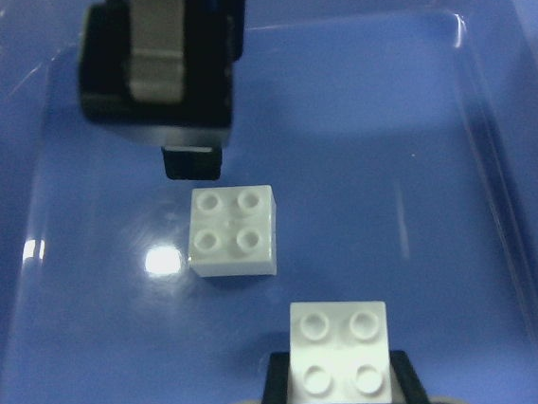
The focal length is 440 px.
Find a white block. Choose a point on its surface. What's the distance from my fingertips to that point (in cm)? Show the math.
Where the fingertips would meet: pixel (337, 379), depth ≈ 16.0 cm
White block: pixel (339, 346), depth ≈ 14.0 cm
Ahead = object depth - fingertip depth = 14.0 - 16.0 = -2.0 cm
Right of the fingertips ≈ -0.1 cm
Down from the fingertips ≈ -1.8 cm
Straight-line distance = sqrt(ahead^2 + right^2 + down^2) = sqrt((-2.0)^2 + (-0.1)^2 + (-1.8)^2) = 2.7 cm
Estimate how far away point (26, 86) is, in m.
0.214
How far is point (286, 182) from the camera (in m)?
0.198
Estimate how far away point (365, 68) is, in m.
0.220
